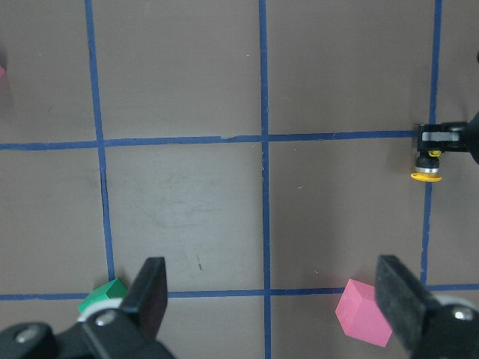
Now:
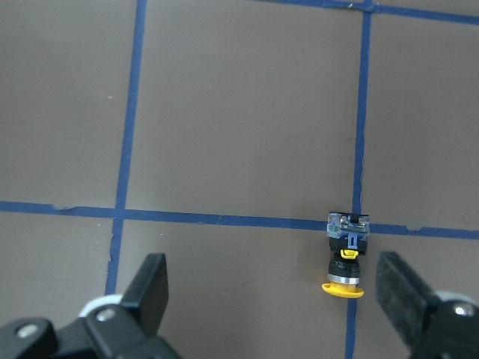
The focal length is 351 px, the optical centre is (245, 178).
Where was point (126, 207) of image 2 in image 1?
[268, 133]
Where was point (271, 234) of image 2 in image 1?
[370, 143]
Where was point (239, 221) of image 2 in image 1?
[347, 136]
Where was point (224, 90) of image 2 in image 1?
[330, 39]
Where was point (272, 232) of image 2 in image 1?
[371, 141]
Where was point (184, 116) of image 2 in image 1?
[303, 63]
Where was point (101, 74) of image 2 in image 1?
[240, 38]
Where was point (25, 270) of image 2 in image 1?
[209, 181]
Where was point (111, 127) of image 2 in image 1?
[252, 77]
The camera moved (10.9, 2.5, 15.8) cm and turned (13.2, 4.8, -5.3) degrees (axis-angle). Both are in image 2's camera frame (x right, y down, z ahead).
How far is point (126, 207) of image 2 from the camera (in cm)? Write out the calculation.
Match in image 1: (268, 133)
Lens distortion: small
With the camera's turn undone = (268, 133) rotated by (-13.2, -4.8, 5.3) degrees = (239, 215)
Parallax in x = 239 - 126 = 113 px
Pixels from centre = 239 - 245 = -6 px
Depth = (focal length * move right - pixels from centre * move ahead) / parallax = (351 * 10.9 - (-6) * 15.8) / 113 = (3825.9 - (-94.8)) / 113 = 3920.7 / 113 = 34.7 cm
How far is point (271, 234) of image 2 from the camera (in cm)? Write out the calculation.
Match in image 1: (370, 143)
Lens distortion: small
With the camera's turn undone = (370, 143) rotated by (-13.2, -4.8, 5.3) degrees = (337, 234)
Parallax in x = 337 - 271 = 66 px
Pixels from centre = 337 - 245 = 92 px
Depth = (focal length * move right - pixels from centre * move ahead) / parallax = (351 * 10.9 - 92 * 15.8) / 66 = (3825.9 - 1453.6) / 66 = 2372.3 / 66 = 35.9 cm
